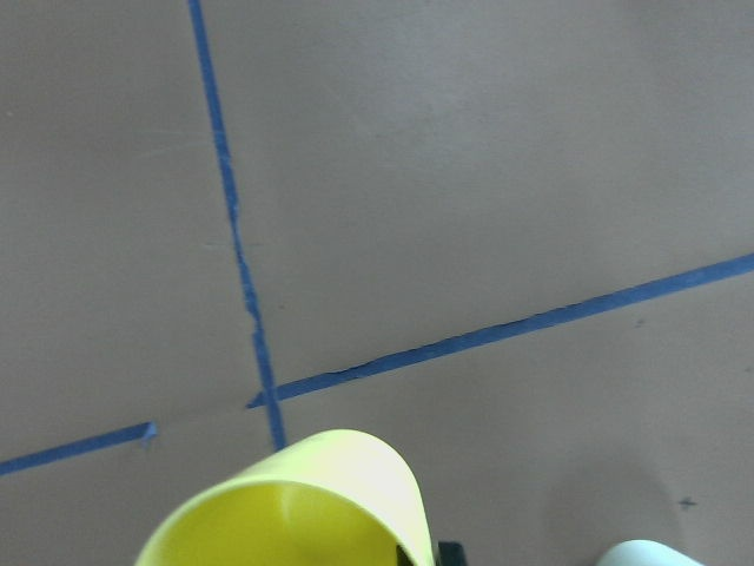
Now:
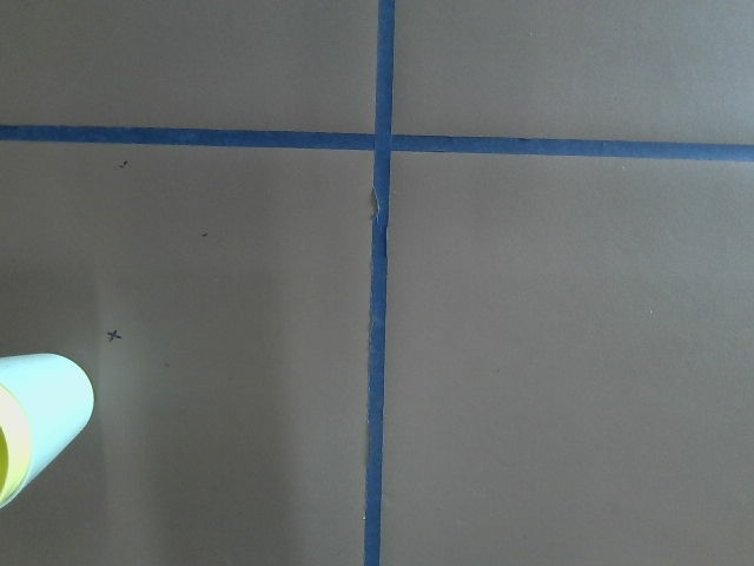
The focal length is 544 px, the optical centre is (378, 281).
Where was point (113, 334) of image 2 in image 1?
[687, 502]
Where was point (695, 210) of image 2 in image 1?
out of view
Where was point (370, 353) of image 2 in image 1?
out of view
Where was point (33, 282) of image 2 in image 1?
[587, 466]
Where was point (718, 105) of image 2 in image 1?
out of view
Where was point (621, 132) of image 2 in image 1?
out of view
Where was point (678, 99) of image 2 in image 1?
out of view
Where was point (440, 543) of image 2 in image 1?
out of view
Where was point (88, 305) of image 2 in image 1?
[652, 476]
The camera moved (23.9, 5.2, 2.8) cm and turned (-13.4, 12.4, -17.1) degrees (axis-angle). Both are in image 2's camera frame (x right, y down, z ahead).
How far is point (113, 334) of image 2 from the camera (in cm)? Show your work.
In image 1: (687, 502)
Lens distortion: small
Corrected for the turn = (687, 502) rotated by (13.4, -12.4, 17.1) degrees = (484, 406)
Disparity in x = 484 - 113 = 371 px
Pixels from centre = 484 - 378 = 106 px
Depth = (focal length × move right - pixels from centre × move ahead) / disparity = (544 × 23.9 - 106 × 2.8) / 371 = (13001.6 - 296.8) / 371 = 12704.8 / 371 = 34.2 cm
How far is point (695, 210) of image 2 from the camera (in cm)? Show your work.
In image 1: out of view, so can't triangulate
Depth by eye ≈ 34.6 cm
